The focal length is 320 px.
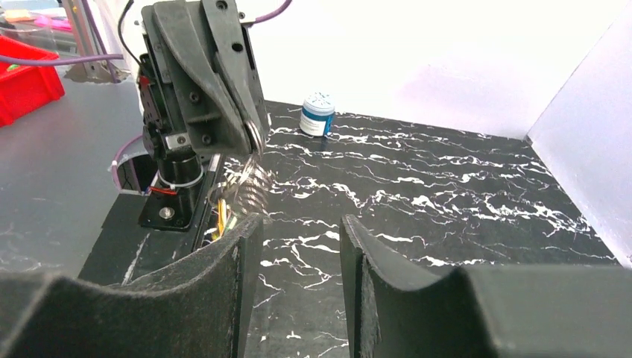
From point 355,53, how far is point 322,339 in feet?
1.831

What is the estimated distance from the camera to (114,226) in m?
0.434

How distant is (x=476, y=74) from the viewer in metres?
0.725

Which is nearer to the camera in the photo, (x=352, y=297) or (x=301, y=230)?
(x=352, y=297)

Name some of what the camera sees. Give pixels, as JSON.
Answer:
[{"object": "keyring", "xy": [256, 139]}]

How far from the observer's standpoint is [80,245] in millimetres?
405

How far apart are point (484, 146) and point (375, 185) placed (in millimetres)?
338

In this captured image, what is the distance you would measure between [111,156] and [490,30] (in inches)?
29.81

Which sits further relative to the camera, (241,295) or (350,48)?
(350,48)

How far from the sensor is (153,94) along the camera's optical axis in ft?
1.105

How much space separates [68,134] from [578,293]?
68.4 centimetres

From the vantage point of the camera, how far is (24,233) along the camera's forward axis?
0.406 m

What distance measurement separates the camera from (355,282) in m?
0.097

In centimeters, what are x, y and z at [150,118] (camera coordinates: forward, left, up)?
(38.9, 20.2, 7.8)

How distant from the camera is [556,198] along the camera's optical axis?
661mm

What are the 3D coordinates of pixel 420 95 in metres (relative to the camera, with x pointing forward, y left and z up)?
(0.758, -0.245, 0.203)

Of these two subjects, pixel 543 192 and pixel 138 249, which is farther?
pixel 543 192

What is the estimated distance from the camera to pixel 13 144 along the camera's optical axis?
50.5cm
